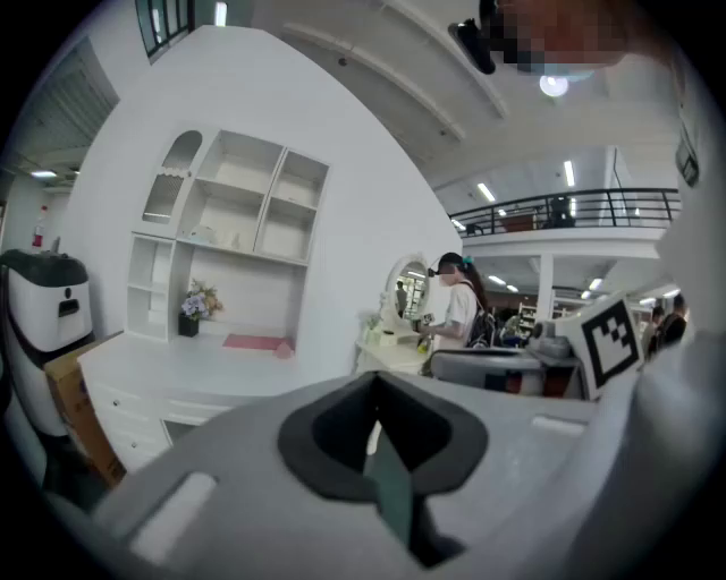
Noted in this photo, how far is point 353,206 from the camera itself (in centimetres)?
129.1

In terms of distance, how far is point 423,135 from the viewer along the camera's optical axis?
125.31 inches

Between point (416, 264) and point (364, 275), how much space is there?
0.586 metres

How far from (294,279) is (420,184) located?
5.475ft

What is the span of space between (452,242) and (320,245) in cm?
177.3

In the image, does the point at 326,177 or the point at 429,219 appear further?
the point at 429,219

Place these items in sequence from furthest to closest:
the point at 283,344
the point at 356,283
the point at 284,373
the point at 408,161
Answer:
the point at 408,161
the point at 356,283
the point at 283,344
the point at 284,373

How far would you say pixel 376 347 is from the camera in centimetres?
132.2

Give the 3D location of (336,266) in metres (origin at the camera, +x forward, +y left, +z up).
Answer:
(1.267, 0.234, 0.168)

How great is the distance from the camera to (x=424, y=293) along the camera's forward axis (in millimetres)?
1776

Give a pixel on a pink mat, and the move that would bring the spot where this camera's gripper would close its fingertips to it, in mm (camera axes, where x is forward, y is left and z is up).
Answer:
(253, 342), offset (772, 684, -266)

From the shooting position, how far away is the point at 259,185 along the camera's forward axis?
2.946 feet

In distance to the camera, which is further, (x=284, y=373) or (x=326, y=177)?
(x=326, y=177)

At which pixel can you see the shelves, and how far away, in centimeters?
[237,215], 86.2 centimeters

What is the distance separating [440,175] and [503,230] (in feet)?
7.031

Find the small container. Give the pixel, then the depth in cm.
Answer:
(281, 349), 82.7 cm

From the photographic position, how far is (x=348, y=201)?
4.142ft

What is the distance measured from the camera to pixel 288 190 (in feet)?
3.308

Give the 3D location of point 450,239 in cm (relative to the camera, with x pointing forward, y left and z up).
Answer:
(210.6, -111.4, 66.3)

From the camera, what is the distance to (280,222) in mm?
1009

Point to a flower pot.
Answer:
(195, 306)
